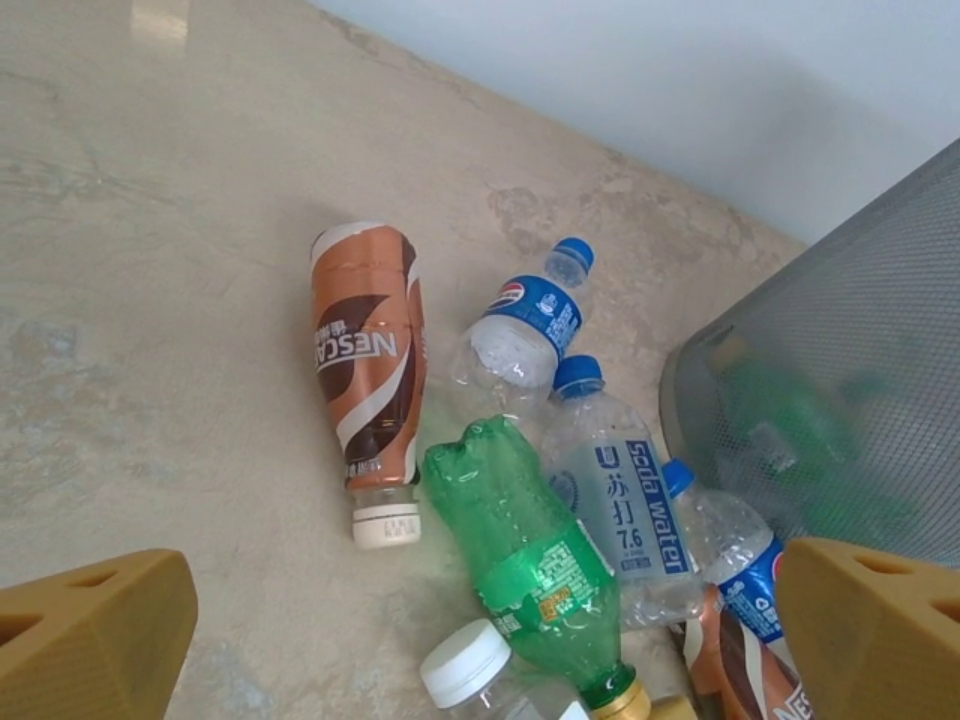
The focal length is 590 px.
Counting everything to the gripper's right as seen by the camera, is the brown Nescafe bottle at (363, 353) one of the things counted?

no

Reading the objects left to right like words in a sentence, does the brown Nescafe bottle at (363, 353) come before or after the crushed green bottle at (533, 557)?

before

